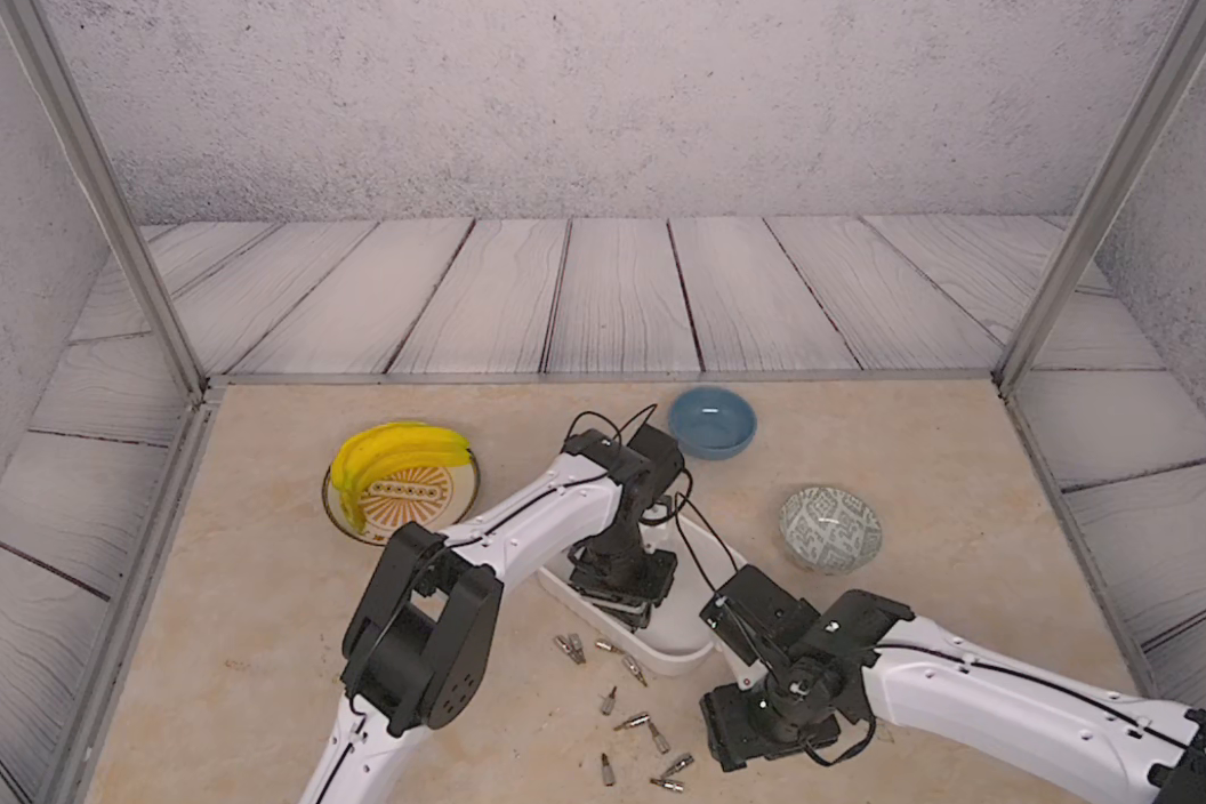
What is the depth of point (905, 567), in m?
1.031
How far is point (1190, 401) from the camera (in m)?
0.925
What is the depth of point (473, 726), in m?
0.906
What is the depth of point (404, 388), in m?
1.240
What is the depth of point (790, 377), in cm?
125.4
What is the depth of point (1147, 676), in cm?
98.6
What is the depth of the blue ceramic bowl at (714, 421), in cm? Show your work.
Endpoints: (670, 421), (757, 421)
Actual size: about 11.5 cm
Size in pixels = 757 - 670 = 87 px
Focal length: about 860 px
Depth = focal length * actual size / size in pixels = 860 * 11.5 / 87 = 113.7 cm
